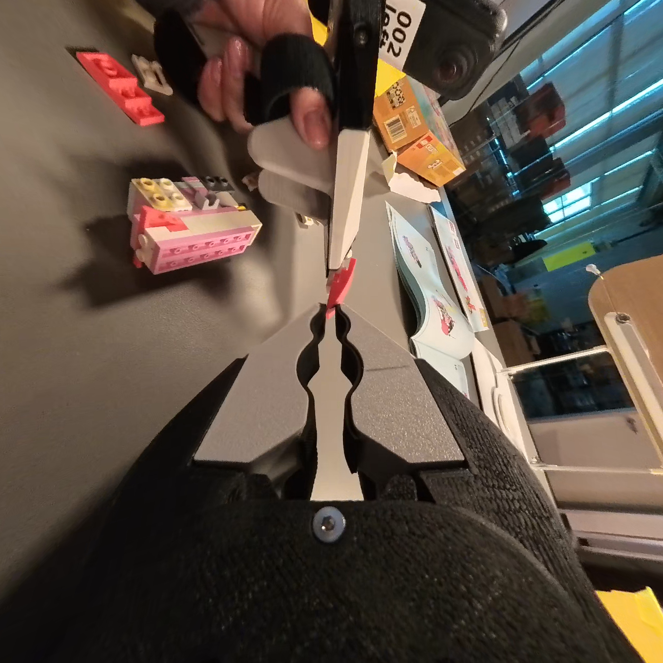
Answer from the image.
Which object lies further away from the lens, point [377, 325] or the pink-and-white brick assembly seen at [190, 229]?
Point [377, 325].
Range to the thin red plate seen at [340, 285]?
147 mm.
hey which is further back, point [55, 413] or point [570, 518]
Point [570, 518].
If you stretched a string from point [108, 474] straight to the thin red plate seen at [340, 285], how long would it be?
120 mm.
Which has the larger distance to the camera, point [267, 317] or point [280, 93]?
Point [267, 317].
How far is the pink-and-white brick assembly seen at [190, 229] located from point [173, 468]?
92 mm.
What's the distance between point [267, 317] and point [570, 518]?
4413 mm.
